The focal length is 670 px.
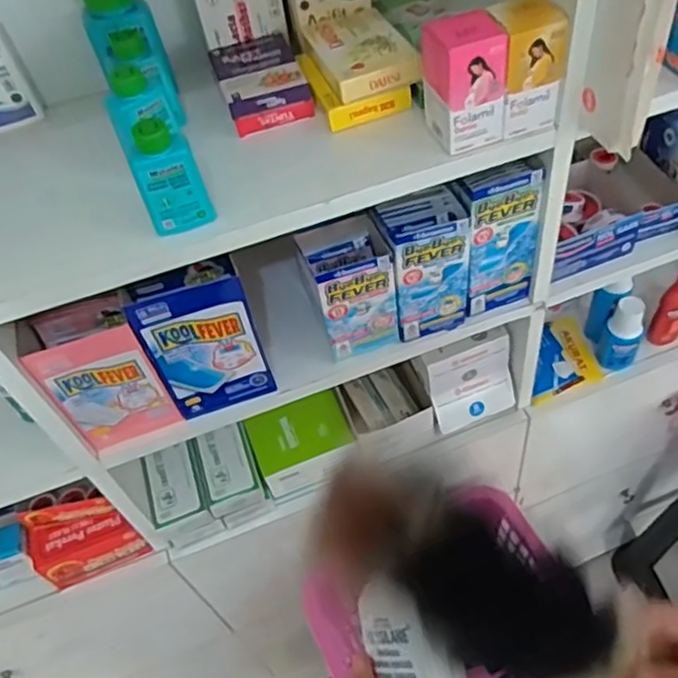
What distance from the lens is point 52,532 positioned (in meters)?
0.784

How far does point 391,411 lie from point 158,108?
0.496 m

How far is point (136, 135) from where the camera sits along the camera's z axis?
0.469m

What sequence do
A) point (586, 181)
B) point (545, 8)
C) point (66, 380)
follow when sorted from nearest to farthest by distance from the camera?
point (545, 8) < point (66, 380) < point (586, 181)

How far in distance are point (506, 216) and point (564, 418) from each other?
85.4 centimetres

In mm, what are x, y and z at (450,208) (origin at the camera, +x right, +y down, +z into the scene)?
(106, -123, 627)

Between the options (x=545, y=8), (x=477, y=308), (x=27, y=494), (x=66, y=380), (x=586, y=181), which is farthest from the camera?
(x=27, y=494)

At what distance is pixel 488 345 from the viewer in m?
0.805

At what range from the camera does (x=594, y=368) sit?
0.890 m

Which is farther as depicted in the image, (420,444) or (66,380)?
(420,444)

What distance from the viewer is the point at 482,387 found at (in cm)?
84.4

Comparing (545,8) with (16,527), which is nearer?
(545,8)

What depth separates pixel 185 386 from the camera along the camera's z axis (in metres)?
0.642

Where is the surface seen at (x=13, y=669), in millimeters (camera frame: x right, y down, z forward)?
(-422, 432, 897)

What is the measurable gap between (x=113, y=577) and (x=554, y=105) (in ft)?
2.743

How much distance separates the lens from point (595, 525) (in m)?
1.372

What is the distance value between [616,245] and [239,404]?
17.47 inches

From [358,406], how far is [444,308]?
260 millimetres

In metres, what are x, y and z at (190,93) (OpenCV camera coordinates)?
(-0.143, -0.240, 0.671)

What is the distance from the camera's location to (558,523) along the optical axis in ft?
4.616

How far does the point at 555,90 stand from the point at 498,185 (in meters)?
0.095

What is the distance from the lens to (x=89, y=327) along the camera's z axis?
615mm
